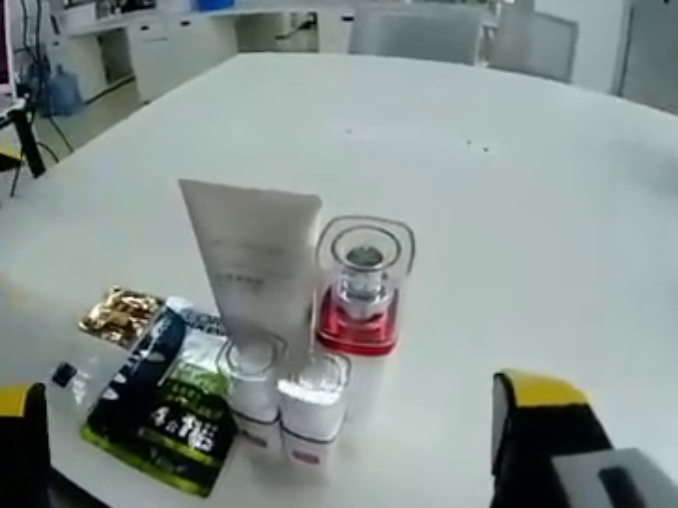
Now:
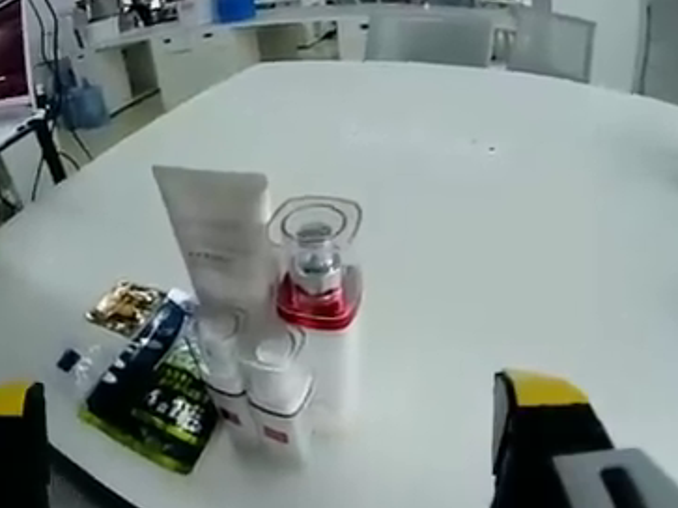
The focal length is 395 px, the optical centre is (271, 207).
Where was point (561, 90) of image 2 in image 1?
[550, 92]
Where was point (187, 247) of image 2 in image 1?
[215, 267]
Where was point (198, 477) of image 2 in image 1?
[217, 499]
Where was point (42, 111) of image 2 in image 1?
[21, 100]
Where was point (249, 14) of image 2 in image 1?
[227, 2]
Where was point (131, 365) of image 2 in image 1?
[133, 379]
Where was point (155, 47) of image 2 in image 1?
[132, 34]
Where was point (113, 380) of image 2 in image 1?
[114, 396]
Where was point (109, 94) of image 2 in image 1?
[84, 81]
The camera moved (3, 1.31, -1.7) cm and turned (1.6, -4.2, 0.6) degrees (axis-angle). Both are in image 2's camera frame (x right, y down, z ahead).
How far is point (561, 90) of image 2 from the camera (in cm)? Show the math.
In image 1: (550, 92)
Lens distortion: too large to triangulate
Estimated depth ≈ 76.4 cm
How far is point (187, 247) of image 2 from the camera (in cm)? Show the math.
In image 1: (215, 267)
Lens distortion: small
With the camera's turn undone = (215, 267) rotated by (-1.6, 4.2, -0.6) degrees = (245, 278)
Shift in x = 245 - 187 = 58 px
Pixels from centre = 245 - 271 = -26 px
Depth = (focal length × move right - pixels from centre × move ahead) / shift = (395 × 3 - (-26) × (-1.7)) / 58 = (1185 - 44.2) / 58 = 1140.8 / 58 = 19.7 cm
